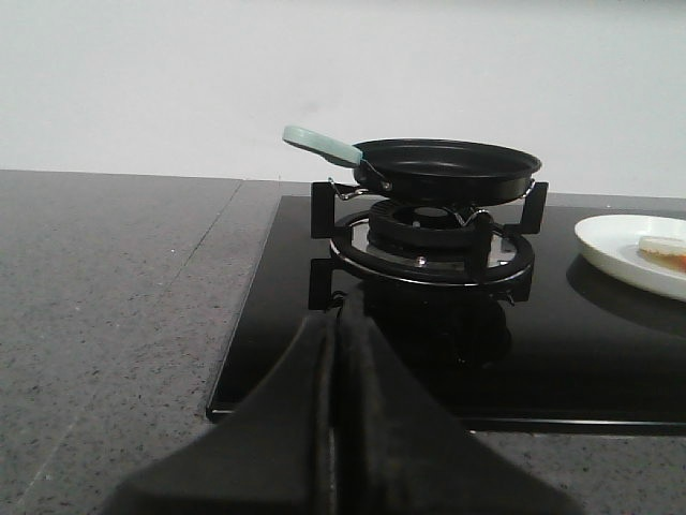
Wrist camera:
> Estimate how far from the lens the surface at x=323, y=141 is.
34.7 cm
> Give me the depth of the surface at x=232, y=468.
6.1 cm
> Report the depth value at the surface at x=328, y=399.
9.5 cm
> How far away from the viewer does the surface at x=501, y=363 sit?
30.4 cm
> Compute the depth of the surface at x=463, y=381 in camera coordinates.
28.6 cm
> the surface at x=405, y=293 further than 92 cm from cam
nope
> For this image, determine the depth of the surface at x=505, y=255.
44.7 cm
